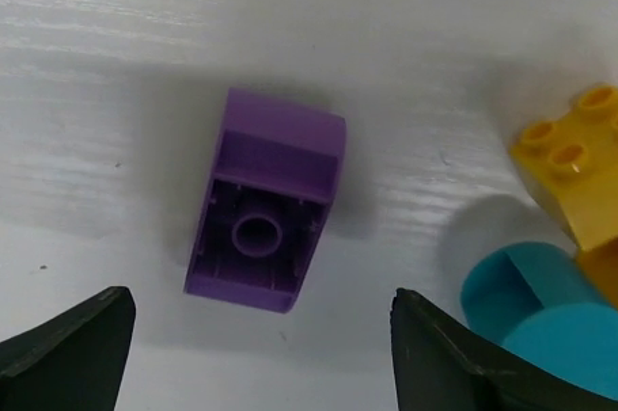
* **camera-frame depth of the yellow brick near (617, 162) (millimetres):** 121
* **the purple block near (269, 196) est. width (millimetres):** 31
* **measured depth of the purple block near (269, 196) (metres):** 0.139
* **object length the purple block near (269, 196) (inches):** 2.2
